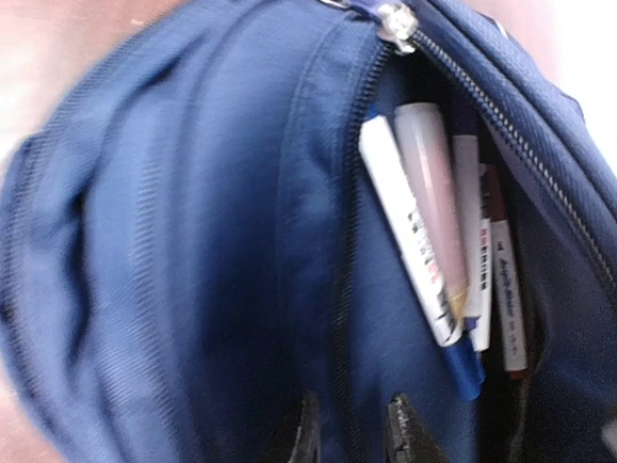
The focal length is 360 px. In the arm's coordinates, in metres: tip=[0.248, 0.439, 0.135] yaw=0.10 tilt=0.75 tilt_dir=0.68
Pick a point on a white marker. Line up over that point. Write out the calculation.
White marker: at (410, 228)
Going straight down, the gripper lands at: (331, 394)
Gap right in the picture: about 0.034 m
Gap up in the picture: about 0.049 m
Picture right, in the arm's axes = (cos(yaw), sin(yaw)) = (cos(0.10), sin(0.10)) = (0.995, 0.100)
Picture up, in the arm's axes = (-sin(yaw), cos(yaw)) = (-0.100, 0.995)
Move = gap right * picture right + gap up * picture up = 0.034 * (0.995, 0.100) + 0.049 * (-0.100, 0.995) = (0.029, 0.052) m
Goal = tip + move = (0.248, 0.439) + (0.029, 0.052) = (0.277, 0.491) m
Length of the move = sqrt(0.029^2 + 0.052^2) = 0.060 m
Lined up to begin with (within 0.02 m)? 0.060 >= 0.02, so no
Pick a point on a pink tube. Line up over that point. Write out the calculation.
Pink tube: at (432, 189)
Going straight down, the gripper lands at: (331, 394)
Gap right in the picture: about 0.050 m
Gap up in the picture: about 0.062 m
Picture right, in the arm's axes = (cos(yaw), sin(yaw)) = (cos(0.10), sin(0.10)) = (0.995, 0.100)
Picture up, in the arm's axes = (-sin(yaw), cos(yaw)) = (-0.100, 0.995)
Move = gap right * picture right + gap up * picture up = 0.050 * (0.995, 0.100) + 0.062 * (-0.100, 0.995) = (0.044, 0.067) m
Goal = tip + move = (0.248, 0.439) + (0.044, 0.067) = (0.292, 0.506) m
Length of the move = sqrt(0.044^2 + 0.067^2) = 0.080 m
Lined up to begin with (within 0.02 m)? 0.080 >= 0.02, so no
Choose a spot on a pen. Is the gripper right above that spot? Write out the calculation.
Pen: at (501, 282)
Going straight down, the gripper lands at: (331, 394)
Gap right in the picture: about 0.119 m
Gap up in the picture: about 0.014 m
Picture right, in the arm's axes = (cos(yaw), sin(yaw)) = (cos(0.10), sin(0.10)) = (0.995, 0.100)
Picture up, in the arm's axes = (-sin(yaw), cos(yaw)) = (-0.100, 0.995)
Move = gap right * picture right + gap up * picture up = 0.119 * (0.995, 0.100) + 0.014 * (-0.100, 0.995) = (0.117, 0.026) m
Goal = tip + move = (0.248, 0.439) + (0.117, 0.026) = (0.365, 0.465) m
Length of the move = sqrt(0.117^2 + 0.026^2) = 0.120 m
Lined up (within 0.02 m)? 0.120 >= 0.02, so no
